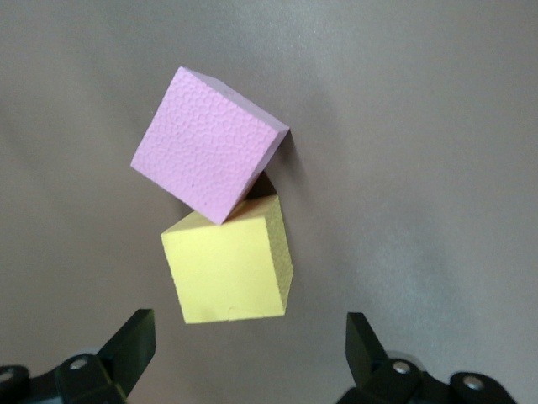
If the gripper moved straight forward, would it pass the yellow block near <232, 271> at a distance of more than 0.012 m? Yes
Relative to the yellow block near <232, 271>, is the pink block near <210, 140> up or down in the image? Up
For avoiding the pink block near <210, 140>, which lateral direction is correct for the gripper? Right
